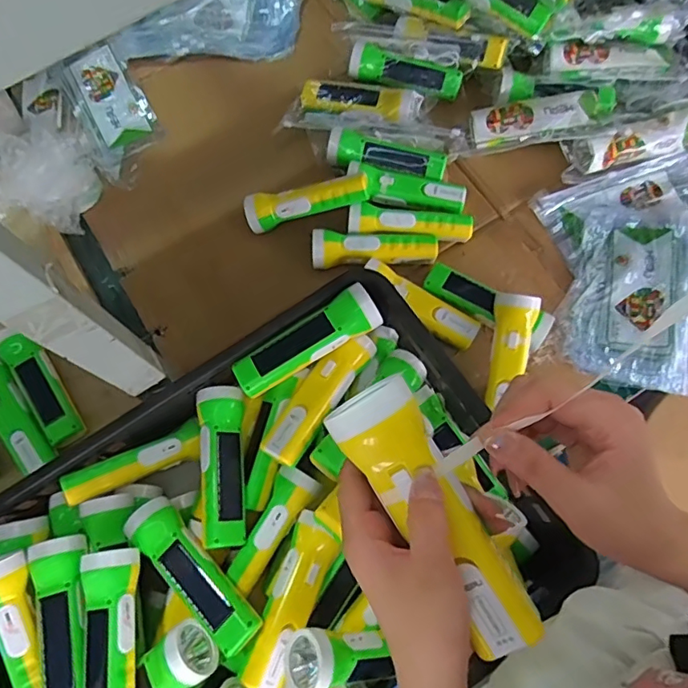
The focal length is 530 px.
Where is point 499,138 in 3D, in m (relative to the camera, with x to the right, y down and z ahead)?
(0.222, -0.293, 0.755)

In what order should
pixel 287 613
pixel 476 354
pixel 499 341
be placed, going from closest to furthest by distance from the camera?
pixel 287 613
pixel 499 341
pixel 476 354

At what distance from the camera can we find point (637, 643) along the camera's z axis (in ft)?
1.24

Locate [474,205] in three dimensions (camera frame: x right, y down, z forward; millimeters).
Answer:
(186, -198, 758)

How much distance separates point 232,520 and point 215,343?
266mm

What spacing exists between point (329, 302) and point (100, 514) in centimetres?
32.9

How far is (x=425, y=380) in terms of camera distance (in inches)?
24.73

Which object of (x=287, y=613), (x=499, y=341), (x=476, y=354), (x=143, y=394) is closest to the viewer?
(x=287, y=613)

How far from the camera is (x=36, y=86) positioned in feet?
2.81

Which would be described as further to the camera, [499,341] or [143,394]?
[499,341]

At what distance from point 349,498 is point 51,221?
2.008 feet

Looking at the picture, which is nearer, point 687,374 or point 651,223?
point 687,374

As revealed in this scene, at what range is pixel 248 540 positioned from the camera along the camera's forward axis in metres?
0.56

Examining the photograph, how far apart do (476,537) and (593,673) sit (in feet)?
0.58

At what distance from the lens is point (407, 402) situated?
0.980 ft

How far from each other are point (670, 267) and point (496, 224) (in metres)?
0.23

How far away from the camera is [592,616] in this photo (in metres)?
0.41

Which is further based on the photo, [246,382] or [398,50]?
[398,50]

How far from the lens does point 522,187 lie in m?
0.78

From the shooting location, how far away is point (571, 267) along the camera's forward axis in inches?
28.88

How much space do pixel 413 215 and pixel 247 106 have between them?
32.6cm

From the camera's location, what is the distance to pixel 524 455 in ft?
0.90

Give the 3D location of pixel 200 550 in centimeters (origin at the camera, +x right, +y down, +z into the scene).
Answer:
(-14.6, 20.9, 53.6)
